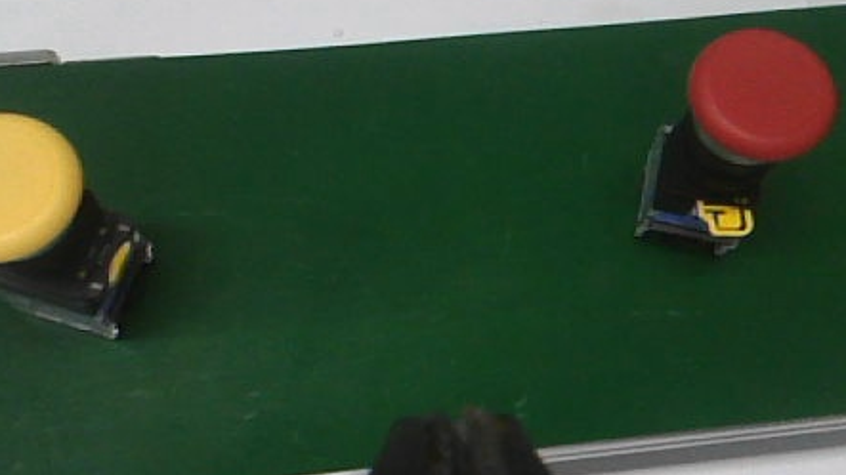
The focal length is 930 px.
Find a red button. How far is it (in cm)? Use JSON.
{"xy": [762, 88], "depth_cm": 24.1}
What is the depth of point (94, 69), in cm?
31.5
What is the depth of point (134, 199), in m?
0.30
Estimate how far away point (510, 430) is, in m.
0.11
